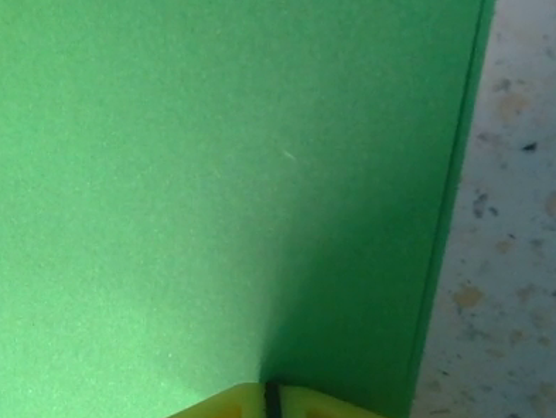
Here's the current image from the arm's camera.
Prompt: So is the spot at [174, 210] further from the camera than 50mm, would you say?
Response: Yes.

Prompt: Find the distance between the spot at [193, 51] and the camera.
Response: Approx. 7.3cm.

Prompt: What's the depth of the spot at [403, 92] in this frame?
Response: Approx. 6.5cm.

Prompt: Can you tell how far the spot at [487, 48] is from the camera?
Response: Approx. 6.0cm.

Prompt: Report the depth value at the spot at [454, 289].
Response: Approx. 7.2cm.

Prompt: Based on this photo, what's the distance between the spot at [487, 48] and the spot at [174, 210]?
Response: Approx. 4.9cm.

